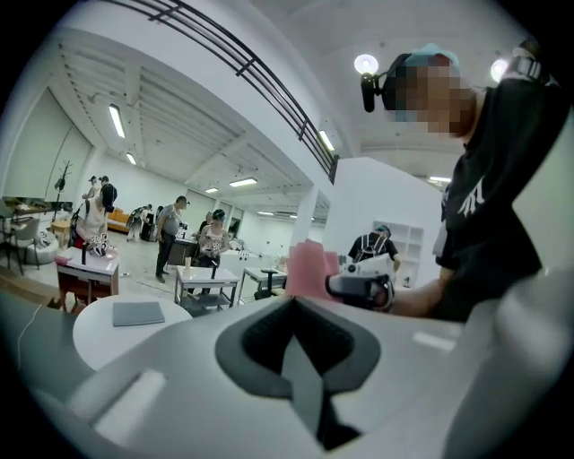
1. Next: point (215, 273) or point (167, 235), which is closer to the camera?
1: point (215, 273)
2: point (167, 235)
1
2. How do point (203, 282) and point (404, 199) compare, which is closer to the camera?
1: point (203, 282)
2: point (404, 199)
1
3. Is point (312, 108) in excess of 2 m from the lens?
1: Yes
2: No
1
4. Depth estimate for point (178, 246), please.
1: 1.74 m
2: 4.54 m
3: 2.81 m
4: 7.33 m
3
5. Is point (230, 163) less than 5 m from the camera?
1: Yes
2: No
1
